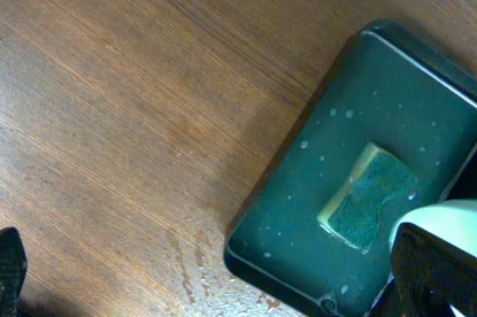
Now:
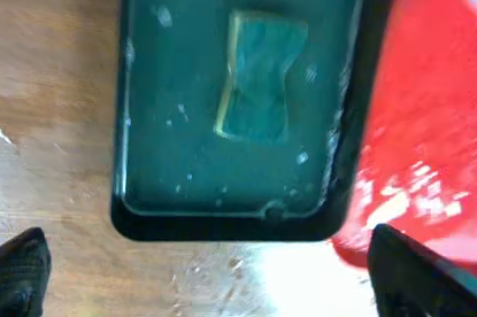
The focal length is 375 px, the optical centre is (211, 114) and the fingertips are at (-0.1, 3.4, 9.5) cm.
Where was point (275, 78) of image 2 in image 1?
[381, 202]
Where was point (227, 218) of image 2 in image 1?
[292, 291]
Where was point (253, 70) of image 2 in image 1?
[369, 189]
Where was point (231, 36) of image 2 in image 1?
[363, 157]
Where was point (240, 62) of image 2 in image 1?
[364, 179]
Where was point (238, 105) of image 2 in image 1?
[348, 208]
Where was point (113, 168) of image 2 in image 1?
[236, 214]
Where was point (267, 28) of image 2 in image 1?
[394, 165]
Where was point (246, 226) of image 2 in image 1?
[305, 304]
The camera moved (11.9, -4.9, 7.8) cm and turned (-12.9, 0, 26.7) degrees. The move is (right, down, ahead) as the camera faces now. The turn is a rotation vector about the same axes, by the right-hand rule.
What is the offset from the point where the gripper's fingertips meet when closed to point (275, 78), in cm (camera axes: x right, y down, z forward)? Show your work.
Match in image 1: (381, 202)
Lens distortion: small
Without the rotation = (381, 202) rotated by (12.9, 0, -26.7) degrees = (382, 34)
Shift in x = 382 - 275 = 107 px
Pixels from centre = 382 - 211 = 171 px
Depth = (focal length * move right - pixels from centre * move ahead) / shift = (375 * 11.9 - 171 * 7.8) / 107 = (4462.5 - 1333.8) / 107 = 3128.7 / 107 = 29.2 cm
Right of the camera = (x - centre x) * depth / focal length = (275 - 211) * 29.2 / 375 = 5.0 cm
Down from the camera = (y - centre y) * depth / focal length = (78 - 114) * 29.2 / 375 = -2.8 cm
From the fingertips = (right, down, depth) - fingertips = (5.0, -2.8, 29.2) - (-0.1, 3.4, 9.5) = (5.1, -6.2, 19.7) cm
Would the fingertips close on that exact spot? no
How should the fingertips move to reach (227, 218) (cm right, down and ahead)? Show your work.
Match in image 1: (292, 291)
Lens distortion: small
Without the rotation = (292, 291) rotated by (12.9, 0, -26.7) degrees = (335, 149)
Shift in x = 335 - 227 = 108 px
Pixels from centre = 335 - 211 = 124 px
Depth = (focal length * move right - pixels from centre * move ahead) / shift = (375 * 11.9 - 124 * 7.8) / 108 = (4462.5 - 967.2) / 108 = 3495.3 / 108 = 32.4 cm
Right of the camera = (x - centre x) * depth / focal length = (227 - 211) * 32.4 / 375 = 1.4 cm
Down from the camera = (y - centre y) * depth / focal length = (218 - 114) * 32.4 / 375 = 9.0 cm
From the fingertips = (right, down, depth) - fingertips = (1.4, 9.0, 32.4) - (-0.1, 3.4, 9.5) = (1.5, 5.6, 22.9) cm
Would the fingertips close on that exact spot? no
